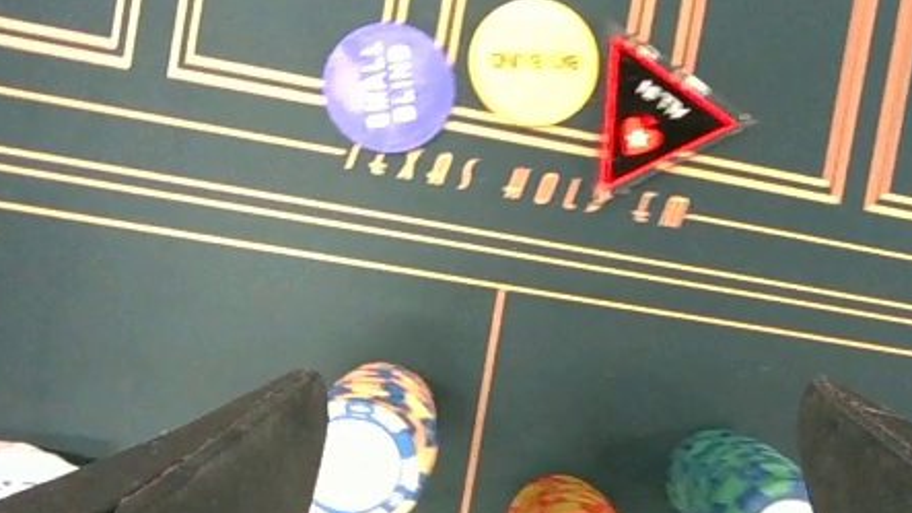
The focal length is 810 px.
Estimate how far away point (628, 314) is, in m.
0.323
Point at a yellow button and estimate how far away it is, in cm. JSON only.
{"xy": [534, 62], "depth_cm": 30.8}
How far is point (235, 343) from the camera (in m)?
0.300
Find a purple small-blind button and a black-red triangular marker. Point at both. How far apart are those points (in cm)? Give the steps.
Purple small-blind button: pixel (386, 87), depth ≈ 30.1 cm
Black-red triangular marker: pixel (655, 116), depth ≈ 31.3 cm
Difference across the image ≈ 10.2 cm
Depth difference = 31.3 - 30.1 = 1.2 cm
Distance = √(difference across the image² + depth difference²) = √(10.2² + 1.2²) = 10.3 cm
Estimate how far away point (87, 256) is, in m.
0.290
